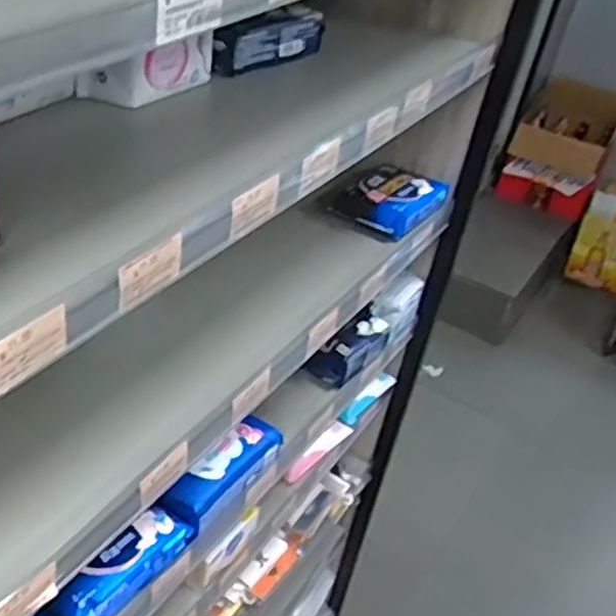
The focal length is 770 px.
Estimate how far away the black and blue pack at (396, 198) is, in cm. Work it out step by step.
Edges: (329, 208), (449, 187)
Physical size: about 14.4 cm
Size in pixels = sqrt((449 - 329)^2 + (208 - 187)^2) = 122 px
Distance = focal length * physical size / size in pixels = 770 * 14.4 / 122 = 90.9 cm
